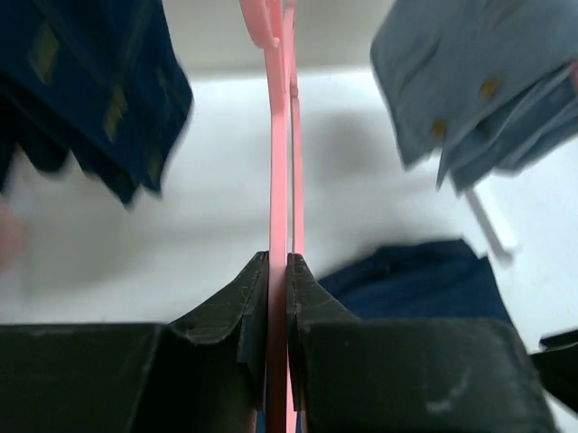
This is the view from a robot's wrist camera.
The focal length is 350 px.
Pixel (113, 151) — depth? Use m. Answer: ~0.284 metres
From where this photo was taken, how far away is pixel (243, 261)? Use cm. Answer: ~51.1 centimetres
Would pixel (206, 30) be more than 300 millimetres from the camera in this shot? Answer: Yes
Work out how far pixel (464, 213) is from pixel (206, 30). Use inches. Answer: ~20.8 inches
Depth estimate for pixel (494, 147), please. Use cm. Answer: ~31.3 centimetres
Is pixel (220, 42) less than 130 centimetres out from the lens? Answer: Yes
